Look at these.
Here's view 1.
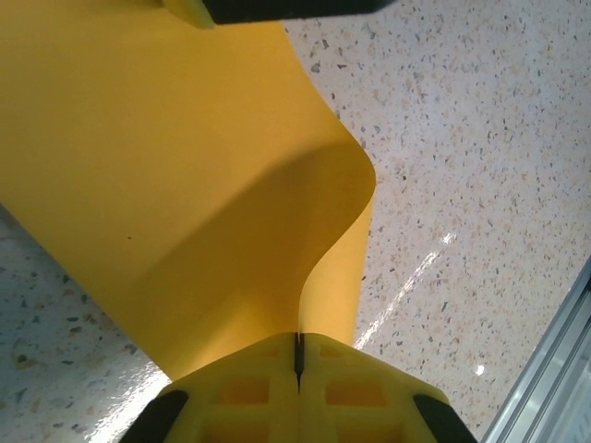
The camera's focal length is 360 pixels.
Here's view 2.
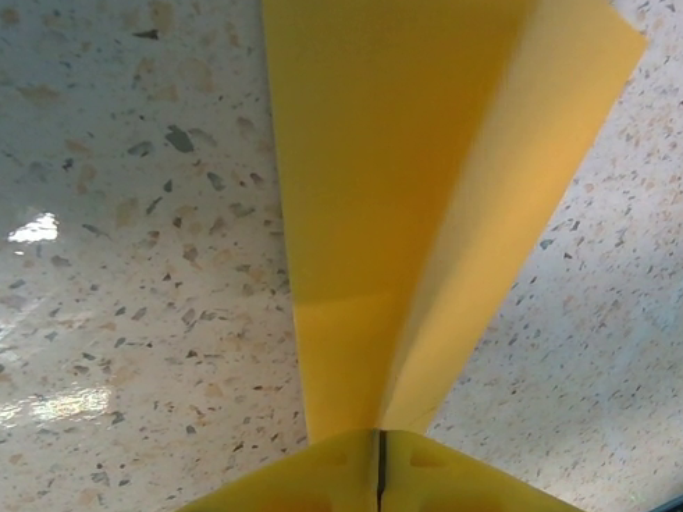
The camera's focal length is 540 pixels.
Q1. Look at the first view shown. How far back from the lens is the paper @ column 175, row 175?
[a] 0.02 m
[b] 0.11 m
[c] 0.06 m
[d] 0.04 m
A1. b

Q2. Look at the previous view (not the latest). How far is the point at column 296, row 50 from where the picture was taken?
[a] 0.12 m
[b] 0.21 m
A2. a

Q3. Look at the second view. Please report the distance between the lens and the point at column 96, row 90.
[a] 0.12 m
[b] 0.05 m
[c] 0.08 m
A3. c

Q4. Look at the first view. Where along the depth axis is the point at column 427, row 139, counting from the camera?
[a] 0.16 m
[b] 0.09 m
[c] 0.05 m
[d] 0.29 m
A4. a

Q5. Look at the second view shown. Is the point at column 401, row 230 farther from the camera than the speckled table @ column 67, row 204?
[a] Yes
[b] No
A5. a

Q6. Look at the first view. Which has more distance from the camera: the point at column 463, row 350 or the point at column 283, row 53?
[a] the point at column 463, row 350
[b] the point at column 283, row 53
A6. a

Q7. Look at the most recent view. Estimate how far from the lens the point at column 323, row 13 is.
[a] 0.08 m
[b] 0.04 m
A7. a

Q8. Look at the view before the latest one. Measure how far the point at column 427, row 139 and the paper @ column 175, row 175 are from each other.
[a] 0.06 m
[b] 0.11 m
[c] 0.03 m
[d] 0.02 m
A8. b

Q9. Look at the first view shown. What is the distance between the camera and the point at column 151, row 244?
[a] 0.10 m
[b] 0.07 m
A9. a

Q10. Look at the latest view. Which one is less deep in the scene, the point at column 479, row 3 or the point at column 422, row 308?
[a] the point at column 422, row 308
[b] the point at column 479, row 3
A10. b

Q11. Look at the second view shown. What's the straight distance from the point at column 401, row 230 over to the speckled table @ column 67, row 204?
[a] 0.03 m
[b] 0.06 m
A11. b

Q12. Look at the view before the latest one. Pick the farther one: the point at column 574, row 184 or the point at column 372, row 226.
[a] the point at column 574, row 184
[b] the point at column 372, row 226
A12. a

